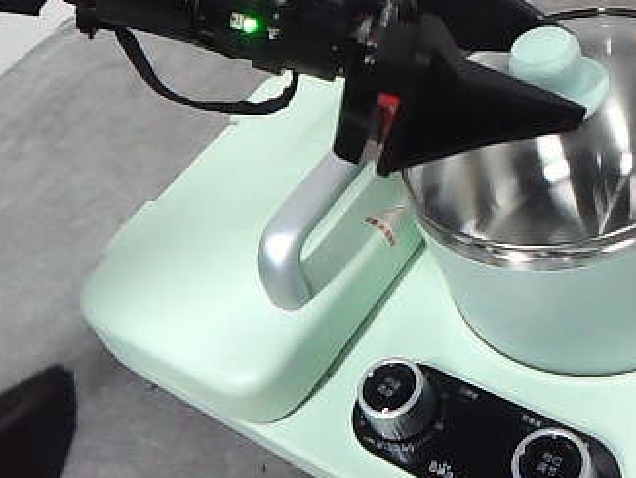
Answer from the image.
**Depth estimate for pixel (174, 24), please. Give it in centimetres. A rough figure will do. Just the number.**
34

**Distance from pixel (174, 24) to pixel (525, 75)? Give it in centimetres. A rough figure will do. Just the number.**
14

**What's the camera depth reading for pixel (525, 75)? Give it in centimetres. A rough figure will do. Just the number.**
36

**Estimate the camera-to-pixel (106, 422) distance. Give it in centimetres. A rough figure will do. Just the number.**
57

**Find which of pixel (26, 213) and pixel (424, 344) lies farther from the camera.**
pixel (26, 213)

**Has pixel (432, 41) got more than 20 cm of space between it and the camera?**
yes

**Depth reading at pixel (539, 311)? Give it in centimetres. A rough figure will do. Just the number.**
37

